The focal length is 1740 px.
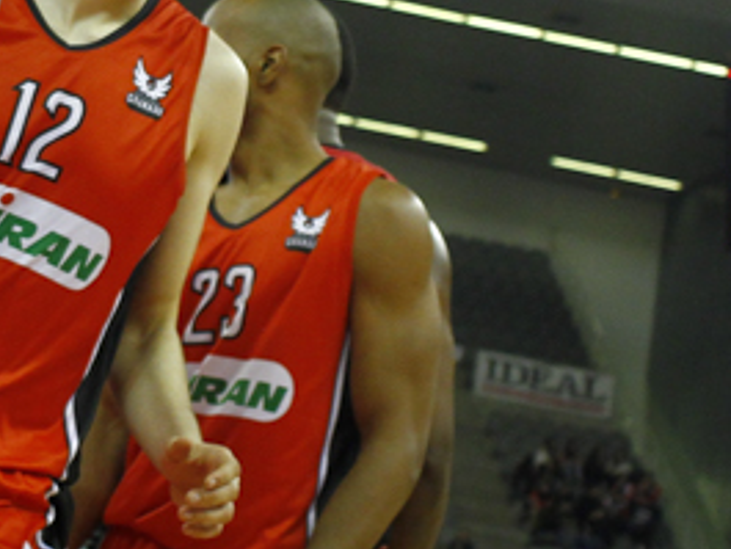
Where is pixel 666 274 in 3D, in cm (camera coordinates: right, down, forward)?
(417, 0, 2451)

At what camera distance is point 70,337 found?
2.35 meters

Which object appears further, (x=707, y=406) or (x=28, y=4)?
(x=707, y=406)

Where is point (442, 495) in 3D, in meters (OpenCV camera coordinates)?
(0.15, 0.44, 3.49)

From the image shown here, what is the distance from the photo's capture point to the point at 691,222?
23.8 m

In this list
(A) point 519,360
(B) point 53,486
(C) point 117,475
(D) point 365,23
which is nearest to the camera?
(B) point 53,486

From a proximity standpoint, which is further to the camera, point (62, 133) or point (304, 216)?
point (304, 216)

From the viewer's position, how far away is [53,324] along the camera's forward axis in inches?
91.8

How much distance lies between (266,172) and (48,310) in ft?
3.50

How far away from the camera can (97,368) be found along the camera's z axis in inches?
96.1

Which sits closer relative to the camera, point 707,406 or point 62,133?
point 62,133

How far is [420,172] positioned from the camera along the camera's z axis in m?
24.2

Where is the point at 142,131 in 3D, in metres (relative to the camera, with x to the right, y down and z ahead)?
(-0.31, -0.20, 2.41)

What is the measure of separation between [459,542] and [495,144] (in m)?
6.63

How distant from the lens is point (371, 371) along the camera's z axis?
313cm

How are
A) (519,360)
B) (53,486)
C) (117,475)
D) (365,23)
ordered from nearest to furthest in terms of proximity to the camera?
(53,486) → (117,475) → (365,23) → (519,360)

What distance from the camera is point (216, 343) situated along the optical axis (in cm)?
317

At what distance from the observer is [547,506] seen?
804 inches

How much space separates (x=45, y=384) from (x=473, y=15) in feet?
53.9

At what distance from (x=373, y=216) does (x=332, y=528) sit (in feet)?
1.94

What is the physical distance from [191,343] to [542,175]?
70.5ft

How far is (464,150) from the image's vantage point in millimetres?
23858

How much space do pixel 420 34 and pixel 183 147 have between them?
1695 centimetres
